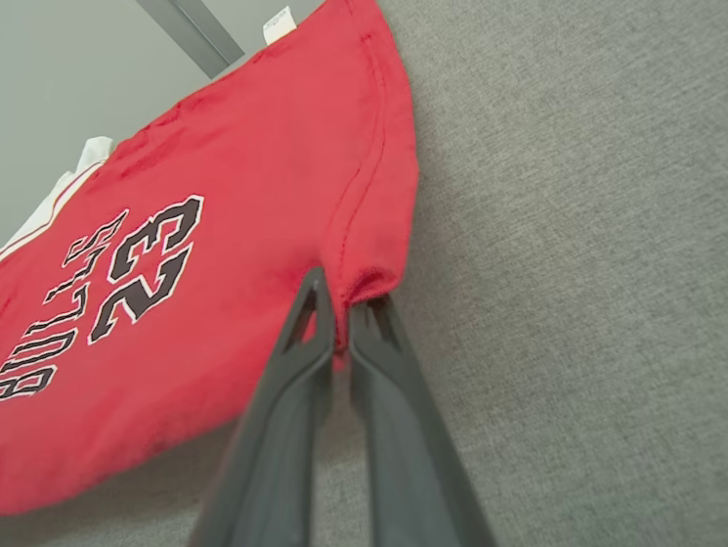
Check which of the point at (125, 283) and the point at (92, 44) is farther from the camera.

the point at (92, 44)

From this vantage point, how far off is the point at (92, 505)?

222 millimeters

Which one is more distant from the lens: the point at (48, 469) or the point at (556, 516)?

the point at (48, 469)

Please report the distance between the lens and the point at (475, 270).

176 millimeters

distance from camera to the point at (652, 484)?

132 millimeters

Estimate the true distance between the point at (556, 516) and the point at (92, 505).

203 millimeters

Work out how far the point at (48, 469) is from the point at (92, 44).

693 millimeters

